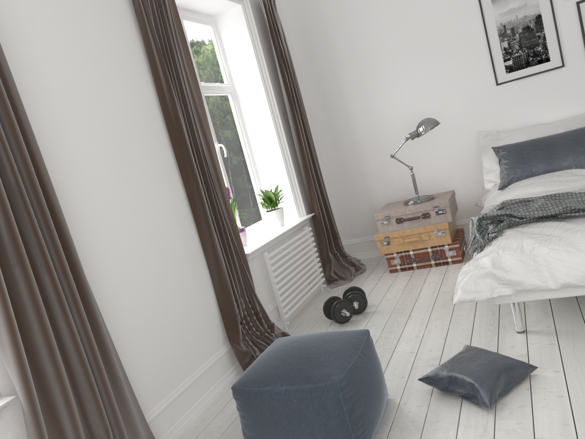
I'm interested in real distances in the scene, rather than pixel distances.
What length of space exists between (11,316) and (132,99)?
146 centimetres

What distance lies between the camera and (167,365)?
2.70m

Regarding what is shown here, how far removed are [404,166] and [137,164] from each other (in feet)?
9.70

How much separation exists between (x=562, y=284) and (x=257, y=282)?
200 cm

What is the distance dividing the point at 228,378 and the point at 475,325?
1529 mm

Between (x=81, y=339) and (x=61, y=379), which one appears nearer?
(x=61, y=379)

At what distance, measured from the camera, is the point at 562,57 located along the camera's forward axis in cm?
427

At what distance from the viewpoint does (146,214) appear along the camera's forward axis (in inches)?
109

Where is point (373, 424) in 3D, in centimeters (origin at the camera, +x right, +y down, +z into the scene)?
(34, 85, 210)

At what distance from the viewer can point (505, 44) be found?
4.42 m

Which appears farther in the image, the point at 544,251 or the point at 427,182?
the point at 427,182

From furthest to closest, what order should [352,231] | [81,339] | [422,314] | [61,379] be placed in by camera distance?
[352,231], [422,314], [81,339], [61,379]

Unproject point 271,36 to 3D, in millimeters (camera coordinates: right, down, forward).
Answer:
(-193, -1641, 4554)

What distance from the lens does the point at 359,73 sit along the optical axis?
496cm

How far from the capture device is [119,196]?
103 inches

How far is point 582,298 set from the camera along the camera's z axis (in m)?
2.99

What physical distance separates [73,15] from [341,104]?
3.00 meters

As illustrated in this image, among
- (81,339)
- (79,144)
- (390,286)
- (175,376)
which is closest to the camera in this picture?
(81,339)

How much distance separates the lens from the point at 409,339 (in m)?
3.07

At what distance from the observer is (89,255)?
7.78ft

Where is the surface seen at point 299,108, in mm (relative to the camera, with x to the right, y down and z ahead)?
(67, -1034, 4740)

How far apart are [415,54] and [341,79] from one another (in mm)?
743

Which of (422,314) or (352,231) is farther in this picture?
(352,231)
